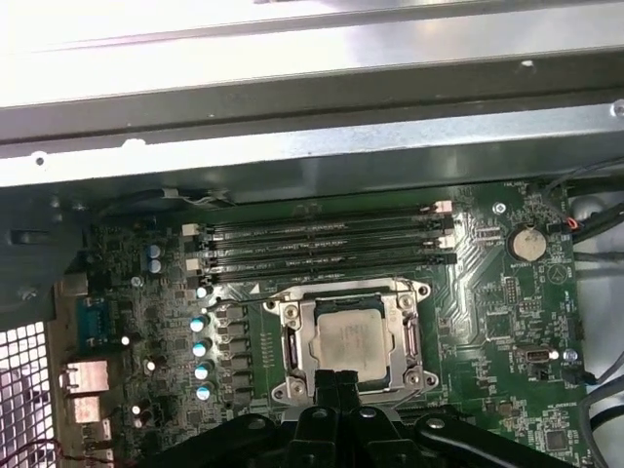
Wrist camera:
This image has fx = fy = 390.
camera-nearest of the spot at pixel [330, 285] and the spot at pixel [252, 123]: the spot at pixel [252, 123]
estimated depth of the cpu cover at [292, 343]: 0.23 m
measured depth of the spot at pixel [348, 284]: 0.24 m
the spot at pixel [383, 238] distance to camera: 0.24 m
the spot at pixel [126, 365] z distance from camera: 0.23 m
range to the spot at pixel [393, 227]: 0.24 m
